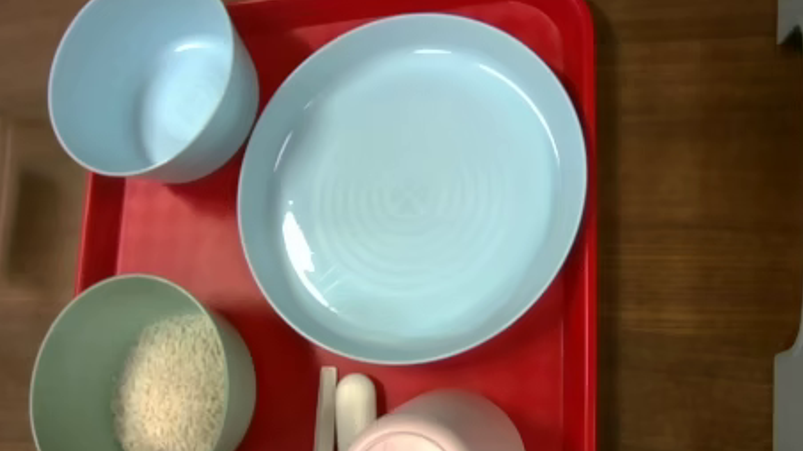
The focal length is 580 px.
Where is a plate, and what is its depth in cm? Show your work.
Pixel: (413, 181)
Opposite edges: (240, 189), (585, 189)
Apparent size = 585 − 240 = 345 px
Real size ≈ 18.4 cm
Depth = focal length × real size / apparent size = 580 × 18.4 / 345 = 30.9 cm
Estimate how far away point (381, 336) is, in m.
0.304
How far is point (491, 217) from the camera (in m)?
0.301
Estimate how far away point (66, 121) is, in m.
0.321
